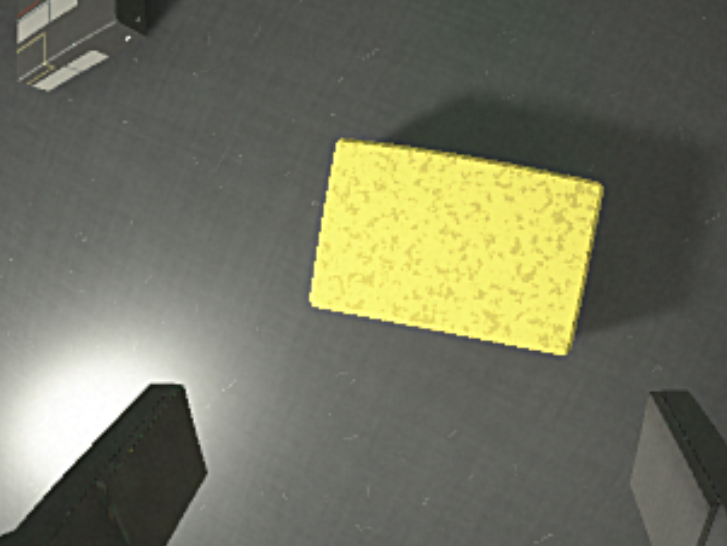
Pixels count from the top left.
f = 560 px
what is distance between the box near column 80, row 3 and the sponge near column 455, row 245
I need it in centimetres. Looks like 25 cm.
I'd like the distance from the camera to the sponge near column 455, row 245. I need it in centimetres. 22 cm.
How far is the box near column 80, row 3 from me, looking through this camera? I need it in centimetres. 27 cm from the camera.
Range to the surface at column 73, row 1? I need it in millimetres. Roughly 270 mm.
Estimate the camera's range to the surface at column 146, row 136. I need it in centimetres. About 29 cm from the camera.
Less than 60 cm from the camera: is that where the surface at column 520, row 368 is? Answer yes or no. yes
